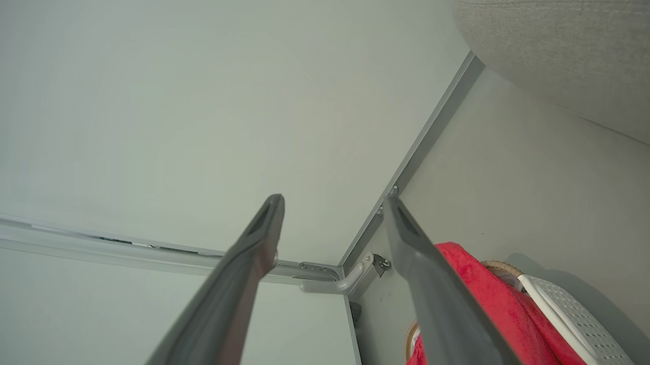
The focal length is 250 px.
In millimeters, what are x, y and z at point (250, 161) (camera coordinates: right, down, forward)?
(-206, -57, 697)

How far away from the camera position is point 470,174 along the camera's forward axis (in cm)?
60.4

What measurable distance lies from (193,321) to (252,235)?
33 millimetres

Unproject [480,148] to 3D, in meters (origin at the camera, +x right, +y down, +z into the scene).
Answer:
(0.377, -0.081, 0.596)

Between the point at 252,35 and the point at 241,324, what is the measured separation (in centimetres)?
59.6

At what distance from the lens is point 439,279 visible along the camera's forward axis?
0.225 feet

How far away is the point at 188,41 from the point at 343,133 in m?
0.411

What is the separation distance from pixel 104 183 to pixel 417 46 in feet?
2.873

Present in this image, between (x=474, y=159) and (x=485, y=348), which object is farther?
(x=474, y=159)

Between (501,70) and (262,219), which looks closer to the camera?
(262,219)

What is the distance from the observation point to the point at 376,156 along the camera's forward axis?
0.736m

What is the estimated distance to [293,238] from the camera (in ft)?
2.922

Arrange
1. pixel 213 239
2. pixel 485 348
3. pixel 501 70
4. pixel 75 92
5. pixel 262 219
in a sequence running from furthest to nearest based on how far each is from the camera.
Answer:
1. pixel 213 239
2. pixel 75 92
3. pixel 501 70
4. pixel 262 219
5. pixel 485 348

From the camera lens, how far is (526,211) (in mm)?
465

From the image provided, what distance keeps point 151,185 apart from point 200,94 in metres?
0.307

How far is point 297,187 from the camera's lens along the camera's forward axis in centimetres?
76.7

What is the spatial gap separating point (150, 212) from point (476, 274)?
83.3cm

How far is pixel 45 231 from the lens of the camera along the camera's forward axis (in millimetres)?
635

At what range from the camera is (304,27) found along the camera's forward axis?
1.743 ft

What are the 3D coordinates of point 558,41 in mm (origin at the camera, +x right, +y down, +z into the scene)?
(190, -114, 191)

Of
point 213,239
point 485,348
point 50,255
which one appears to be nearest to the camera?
point 485,348

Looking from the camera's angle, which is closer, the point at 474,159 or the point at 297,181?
the point at 474,159

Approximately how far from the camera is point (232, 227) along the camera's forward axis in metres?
0.828
